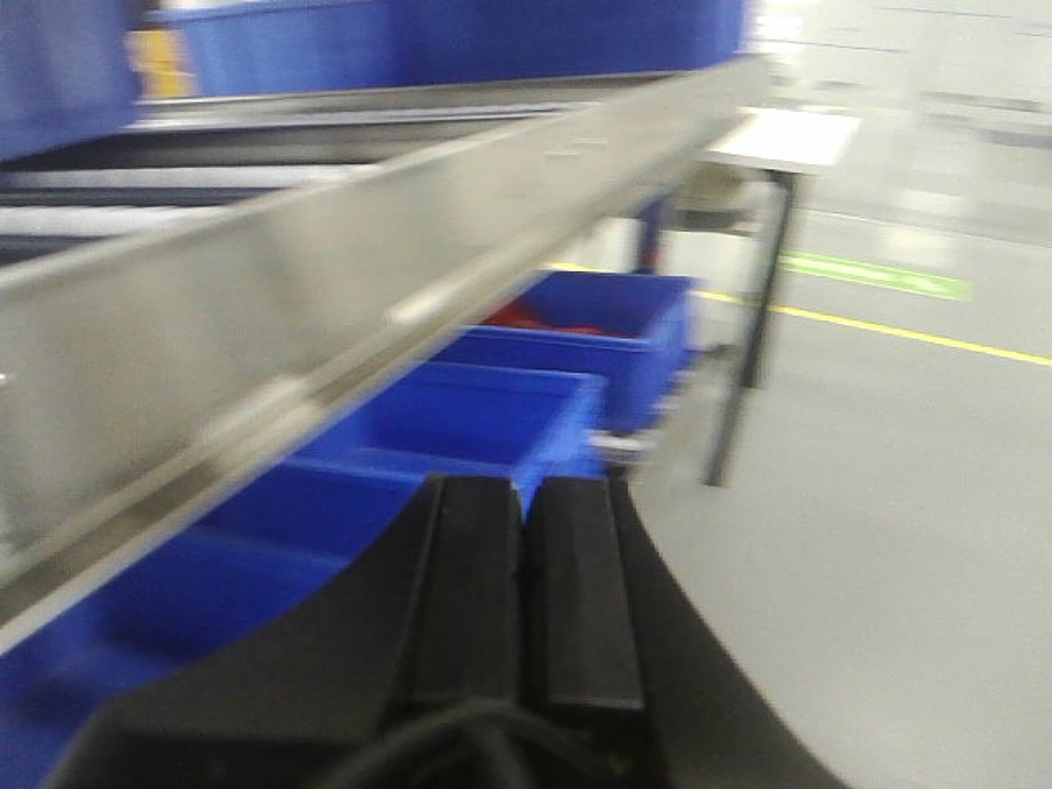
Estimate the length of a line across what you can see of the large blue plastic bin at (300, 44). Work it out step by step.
Real size ≈ 28.3 cm
Opposite edges: (188, 50), (393, 40)
Size in the image = √((393 - 188)² + (50 - 40)²) = 205 px
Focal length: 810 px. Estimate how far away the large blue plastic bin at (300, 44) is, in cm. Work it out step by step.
Distance from the camera = focal length · real size / size in the image = 810 · 28.3 / 205 = 111.8 cm
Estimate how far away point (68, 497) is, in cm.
24.7
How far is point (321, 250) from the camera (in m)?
0.339
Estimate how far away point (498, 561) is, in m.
0.098
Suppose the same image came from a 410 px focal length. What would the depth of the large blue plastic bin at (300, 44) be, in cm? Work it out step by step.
Distance from the camera = focal length · real size / size in the image = 410 · 28.3 / 205 = 56.6 cm
